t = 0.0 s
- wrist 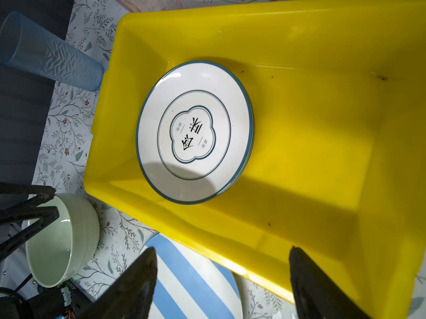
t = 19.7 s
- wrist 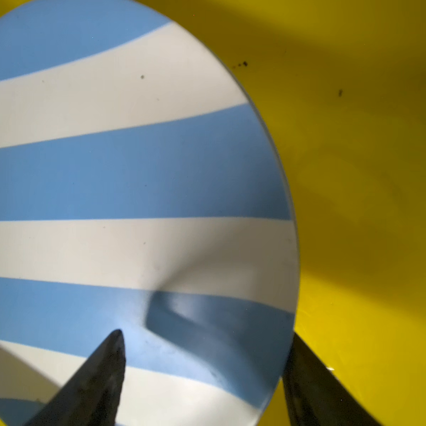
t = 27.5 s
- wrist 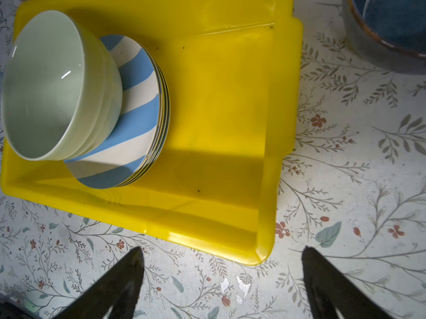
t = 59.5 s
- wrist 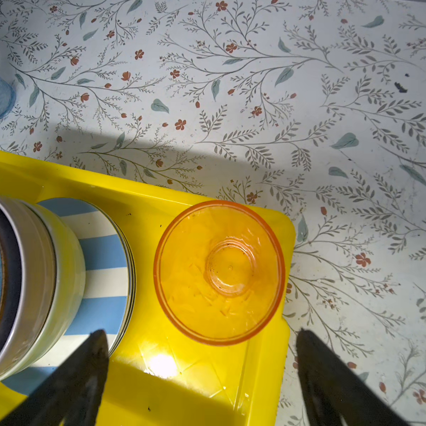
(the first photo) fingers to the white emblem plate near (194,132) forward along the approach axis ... 0.205 m.
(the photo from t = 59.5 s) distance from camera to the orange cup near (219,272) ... 0.285 m.
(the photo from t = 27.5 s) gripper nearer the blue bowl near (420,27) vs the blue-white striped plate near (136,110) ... The blue-white striped plate.
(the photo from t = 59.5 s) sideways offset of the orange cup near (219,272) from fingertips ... Right by 0.021 m.
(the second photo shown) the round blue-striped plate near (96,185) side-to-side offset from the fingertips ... Left by 0.044 m.
